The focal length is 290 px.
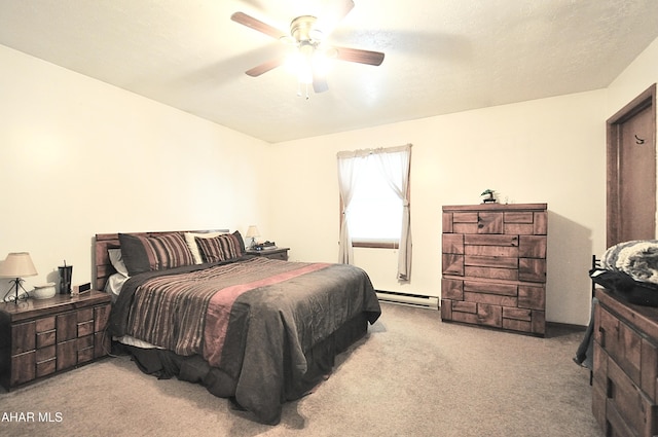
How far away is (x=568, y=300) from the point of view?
130 inches

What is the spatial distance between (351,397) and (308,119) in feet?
11.0

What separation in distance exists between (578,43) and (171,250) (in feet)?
13.4

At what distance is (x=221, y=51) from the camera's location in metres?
2.44

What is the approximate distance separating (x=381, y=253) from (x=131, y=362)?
10.5ft

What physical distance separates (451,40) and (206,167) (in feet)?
10.8

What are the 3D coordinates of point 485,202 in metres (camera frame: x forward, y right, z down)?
(3.46, 1.86, -0.19)

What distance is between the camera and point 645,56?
7.91 ft

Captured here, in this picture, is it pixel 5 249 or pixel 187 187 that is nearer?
pixel 5 249

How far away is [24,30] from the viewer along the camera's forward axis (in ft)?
7.12

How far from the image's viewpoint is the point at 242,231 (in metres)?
4.70

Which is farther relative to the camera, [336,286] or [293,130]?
[293,130]

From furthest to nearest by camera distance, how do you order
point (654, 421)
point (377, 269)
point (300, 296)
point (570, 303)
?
point (377, 269) → point (570, 303) → point (300, 296) → point (654, 421)

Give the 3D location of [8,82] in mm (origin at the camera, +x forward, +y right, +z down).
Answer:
(2396, -2625, -1112)

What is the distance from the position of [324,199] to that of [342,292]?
2.46m

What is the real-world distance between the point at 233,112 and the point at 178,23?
5.61 feet

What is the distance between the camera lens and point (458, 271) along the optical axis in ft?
11.1

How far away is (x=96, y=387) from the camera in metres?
2.13

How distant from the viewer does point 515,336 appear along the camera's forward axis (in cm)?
302

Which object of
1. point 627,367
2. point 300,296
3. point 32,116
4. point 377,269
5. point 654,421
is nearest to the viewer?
point 654,421

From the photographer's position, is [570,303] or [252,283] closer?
[252,283]

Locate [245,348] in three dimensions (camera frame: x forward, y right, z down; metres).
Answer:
(1.86, -0.53, 0.82)

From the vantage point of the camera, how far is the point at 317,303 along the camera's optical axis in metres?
2.22
